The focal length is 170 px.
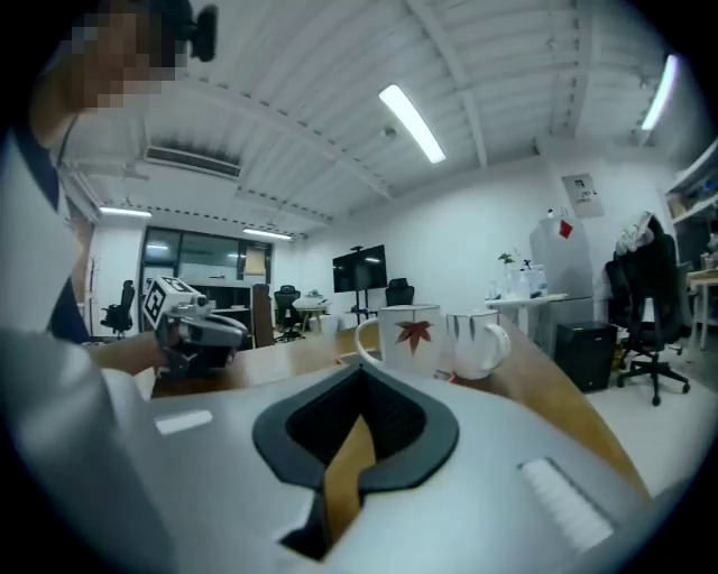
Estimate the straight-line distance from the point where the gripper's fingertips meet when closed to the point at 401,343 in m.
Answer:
0.098

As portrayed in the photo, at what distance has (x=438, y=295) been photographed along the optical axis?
2460 mm

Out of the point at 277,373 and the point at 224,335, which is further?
the point at 277,373

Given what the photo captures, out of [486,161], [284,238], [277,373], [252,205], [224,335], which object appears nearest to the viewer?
[224,335]

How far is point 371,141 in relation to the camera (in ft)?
6.420

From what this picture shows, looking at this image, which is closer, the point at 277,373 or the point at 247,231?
the point at 277,373

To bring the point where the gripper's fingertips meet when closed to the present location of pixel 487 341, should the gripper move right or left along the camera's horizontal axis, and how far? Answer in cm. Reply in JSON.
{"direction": "right", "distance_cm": 17.2}

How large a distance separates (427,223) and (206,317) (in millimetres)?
2945

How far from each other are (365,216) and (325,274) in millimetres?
1659

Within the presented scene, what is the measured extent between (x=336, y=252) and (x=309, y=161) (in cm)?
206.5

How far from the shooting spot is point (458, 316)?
8.68 inches

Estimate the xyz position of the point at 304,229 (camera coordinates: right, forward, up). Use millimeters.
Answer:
(-1598, 4418, 1524)

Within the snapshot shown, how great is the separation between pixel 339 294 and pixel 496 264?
3.010m

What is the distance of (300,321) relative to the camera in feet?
10.770

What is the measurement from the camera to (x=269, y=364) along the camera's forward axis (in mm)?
317

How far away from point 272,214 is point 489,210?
4.320 metres

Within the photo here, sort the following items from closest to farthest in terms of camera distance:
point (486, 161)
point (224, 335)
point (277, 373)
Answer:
point (224, 335), point (277, 373), point (486, 161)

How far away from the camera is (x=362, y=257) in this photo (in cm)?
300.2

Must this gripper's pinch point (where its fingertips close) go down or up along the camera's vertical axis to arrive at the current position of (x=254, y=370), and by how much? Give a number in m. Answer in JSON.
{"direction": "down", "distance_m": 0.118}

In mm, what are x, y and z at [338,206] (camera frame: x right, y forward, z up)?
(-542, 3577, 1739)

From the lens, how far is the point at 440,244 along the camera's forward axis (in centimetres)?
247.3

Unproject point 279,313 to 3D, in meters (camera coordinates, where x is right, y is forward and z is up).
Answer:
(-1.601, 3.068, -0.566)

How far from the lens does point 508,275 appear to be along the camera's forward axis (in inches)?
48.09

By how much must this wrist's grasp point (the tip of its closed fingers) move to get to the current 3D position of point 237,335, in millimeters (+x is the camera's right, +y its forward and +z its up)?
(-164, 89, -18)

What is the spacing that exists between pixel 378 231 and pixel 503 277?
7.436 ft

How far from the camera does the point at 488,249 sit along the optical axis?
2020mm

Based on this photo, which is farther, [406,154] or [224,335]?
[406,154]
